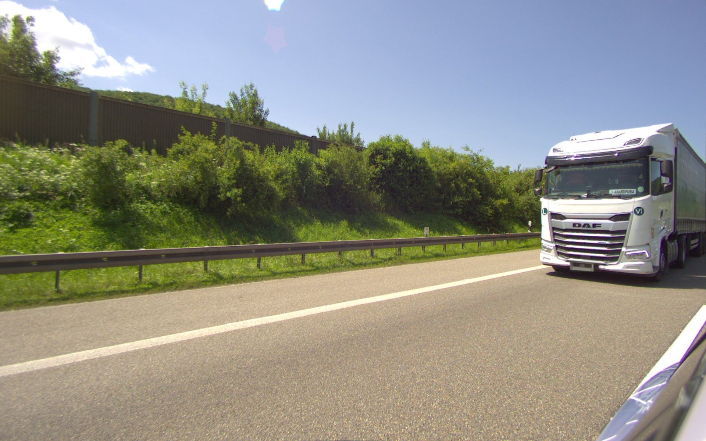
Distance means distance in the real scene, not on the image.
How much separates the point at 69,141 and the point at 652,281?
17.9 metres

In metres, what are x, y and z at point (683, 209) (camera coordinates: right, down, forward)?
(9.77, -0.20, 10.65)

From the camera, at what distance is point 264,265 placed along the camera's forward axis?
30.8 ft

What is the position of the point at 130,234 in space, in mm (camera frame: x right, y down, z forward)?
(-5967, 470, 9990)

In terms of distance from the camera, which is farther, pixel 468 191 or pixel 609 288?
pixel 468 191

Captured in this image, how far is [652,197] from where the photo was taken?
8.25 m

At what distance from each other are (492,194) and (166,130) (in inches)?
728

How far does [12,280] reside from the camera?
6.30m

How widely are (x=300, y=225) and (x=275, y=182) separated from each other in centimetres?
198

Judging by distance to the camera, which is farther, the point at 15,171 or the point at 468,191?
the point at 468,191

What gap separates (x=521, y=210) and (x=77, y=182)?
26.1 meters

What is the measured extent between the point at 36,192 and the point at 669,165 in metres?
16.6

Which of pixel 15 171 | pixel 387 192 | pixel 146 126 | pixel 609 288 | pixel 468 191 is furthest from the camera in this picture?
pixel 468 191

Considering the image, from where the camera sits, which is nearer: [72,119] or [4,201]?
[4,201]

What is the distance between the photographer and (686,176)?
1081 cm

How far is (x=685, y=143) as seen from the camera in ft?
36.2

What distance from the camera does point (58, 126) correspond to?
41.1 ft

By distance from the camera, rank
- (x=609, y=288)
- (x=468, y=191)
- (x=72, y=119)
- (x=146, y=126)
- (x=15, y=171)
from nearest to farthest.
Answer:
(x=609, y=288) < (x=15, y=171) < (x=72, y=119) < (x=146, y=126) < (x=468, y=191)

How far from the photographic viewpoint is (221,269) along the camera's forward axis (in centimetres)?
860

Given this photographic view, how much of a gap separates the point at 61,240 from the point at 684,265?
59.1 feet

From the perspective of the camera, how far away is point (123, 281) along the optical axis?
7315 mm

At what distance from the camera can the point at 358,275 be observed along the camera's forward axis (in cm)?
909

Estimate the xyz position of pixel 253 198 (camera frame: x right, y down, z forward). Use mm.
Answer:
(-3270, -594, 12562)
